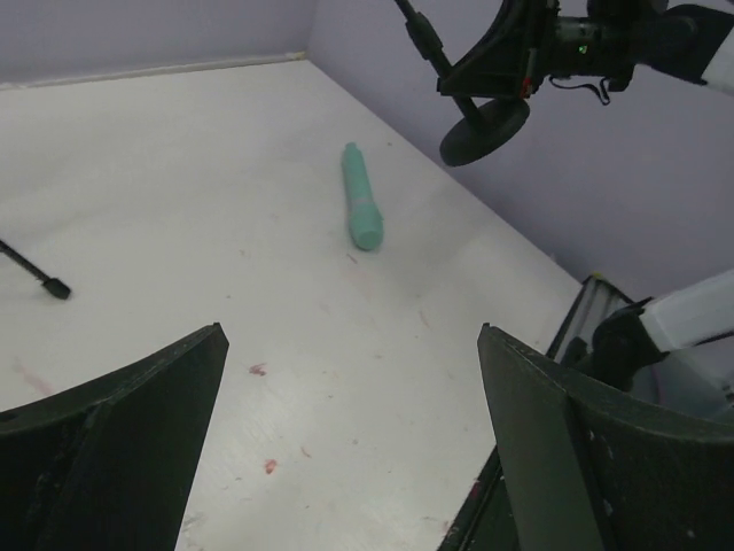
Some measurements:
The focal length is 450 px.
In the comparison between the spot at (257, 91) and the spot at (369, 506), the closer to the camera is the spot at (369, 506).
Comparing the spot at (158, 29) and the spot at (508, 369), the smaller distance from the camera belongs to the spot at (508, 369).
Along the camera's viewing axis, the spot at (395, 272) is 0.614 m out.
